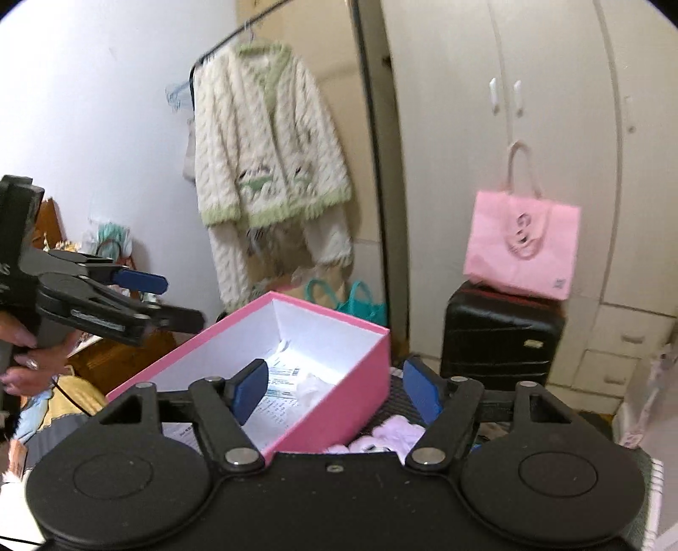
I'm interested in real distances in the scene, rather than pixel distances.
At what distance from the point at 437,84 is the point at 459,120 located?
0.446 feet

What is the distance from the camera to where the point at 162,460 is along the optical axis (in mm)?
50

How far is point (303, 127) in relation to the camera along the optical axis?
1023 millimetres

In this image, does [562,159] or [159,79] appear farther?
[159,79]

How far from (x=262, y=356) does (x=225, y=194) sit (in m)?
0.607

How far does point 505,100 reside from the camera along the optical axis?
2.245 feet

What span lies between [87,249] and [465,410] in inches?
54.69

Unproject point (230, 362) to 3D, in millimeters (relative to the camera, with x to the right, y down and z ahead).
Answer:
(-152, 100, 438)

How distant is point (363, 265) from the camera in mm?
1398

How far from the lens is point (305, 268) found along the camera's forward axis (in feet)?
4.432

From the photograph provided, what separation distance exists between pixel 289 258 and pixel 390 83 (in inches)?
38.01

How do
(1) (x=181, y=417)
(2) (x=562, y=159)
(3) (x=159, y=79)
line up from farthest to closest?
(3) (x=159, y=79)
(2) (x=562, y=159)
(1) (x=181, y=417)

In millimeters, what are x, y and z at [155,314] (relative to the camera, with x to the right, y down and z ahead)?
(-120, 14, 188)

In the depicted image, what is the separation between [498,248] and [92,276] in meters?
0.886

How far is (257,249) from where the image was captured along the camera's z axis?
1.598m

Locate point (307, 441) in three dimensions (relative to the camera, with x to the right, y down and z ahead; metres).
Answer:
(-0.025, 0.136, 0.270)

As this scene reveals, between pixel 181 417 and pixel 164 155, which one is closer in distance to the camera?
pixel 181 417

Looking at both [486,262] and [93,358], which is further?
[93,358]

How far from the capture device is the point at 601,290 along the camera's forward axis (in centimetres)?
73.7

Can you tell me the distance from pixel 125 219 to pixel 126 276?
126.9 cm

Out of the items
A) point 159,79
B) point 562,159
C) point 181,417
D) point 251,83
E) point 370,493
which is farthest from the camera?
point 159,79

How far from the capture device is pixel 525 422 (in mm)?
64

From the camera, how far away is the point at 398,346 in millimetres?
1299
